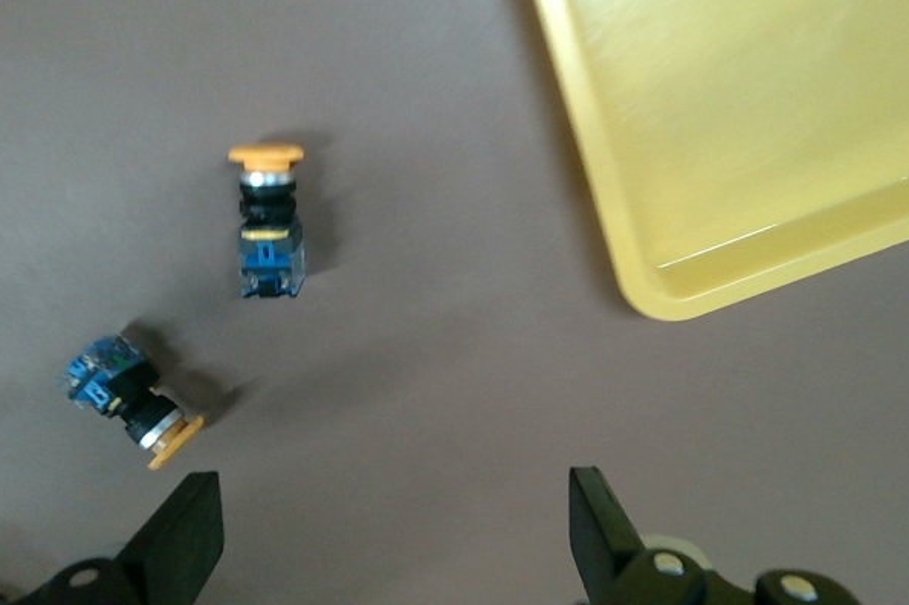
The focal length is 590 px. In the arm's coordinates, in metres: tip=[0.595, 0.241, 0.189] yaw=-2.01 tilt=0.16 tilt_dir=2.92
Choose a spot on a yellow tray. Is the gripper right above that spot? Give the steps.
Yellow tray: pixel (735, 95)
Going straight down, the gripper lands at: (400, 277)
Error right in the picture ≈ 0.193 m
Error up in the picture ≈ 0.102 m
Picture right, in the arm's axes = (cos(yaw), sin(yaw)) = (cos(-2.01), sin(-2.01)) = (-0.425, -0.905)
Picture up, in the arm's axes = (-sin(yaw), cos(yaw)) = (0.905, -0.425)
Move = error right · picture right + error up · picture up = 0.193 · (-0.425, -0.905) + 0.102 · (0.905, -0.425) = (0.010, -0.218) m
Target = tip + move = (0.595, 0.241) + (0.010, -0.218) = (0.605, 0.023) m
Length of the move = √(0.010² + (-0.218)²) = 0.218 m
Lined up (within 0.02 m)? 0.218 ≥ 0.02, so no
